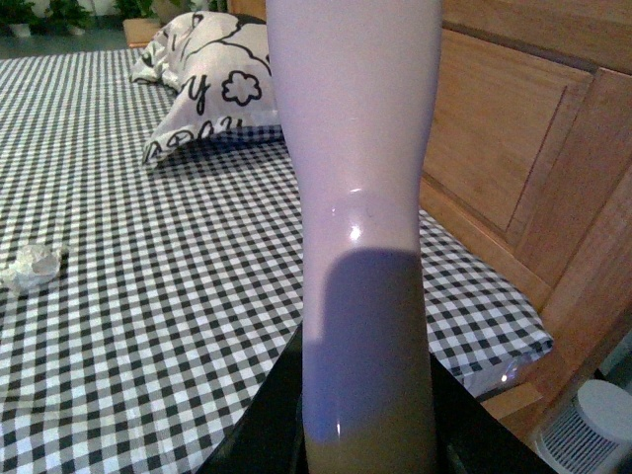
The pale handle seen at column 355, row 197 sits 75 mm from the camera.
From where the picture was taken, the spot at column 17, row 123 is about 853 mm away.
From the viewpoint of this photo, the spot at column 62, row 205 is 604 mm away.
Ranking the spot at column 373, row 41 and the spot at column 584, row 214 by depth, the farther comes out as the spot at column 584, row 214.
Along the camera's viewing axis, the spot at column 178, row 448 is 323 mm out.
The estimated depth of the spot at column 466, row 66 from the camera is 493 mm.
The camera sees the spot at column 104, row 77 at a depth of 1129 mm.
